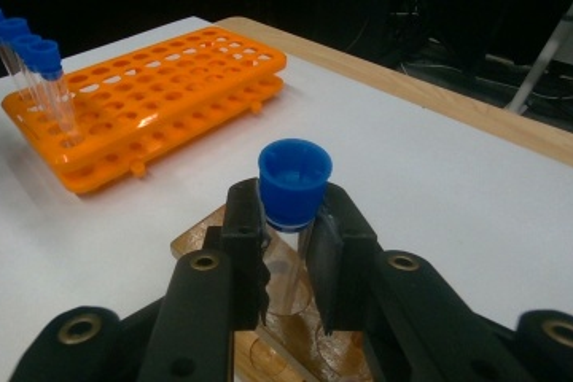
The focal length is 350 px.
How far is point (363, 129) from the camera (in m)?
0.34
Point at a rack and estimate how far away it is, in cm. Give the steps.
Pixel: (167, 88)
Opposite edges: (34, 148), (286, 64)
Span in the image = √((286 − 34)² + (148 − 64)²) = 266 px
Physical span ≈ 23.8 cm
Distance = focal length × physical span ÷ span in the image = 350 × 23.8 ÷ 266 = 31.3 cm
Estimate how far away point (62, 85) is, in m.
0.22
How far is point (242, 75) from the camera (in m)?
0.32
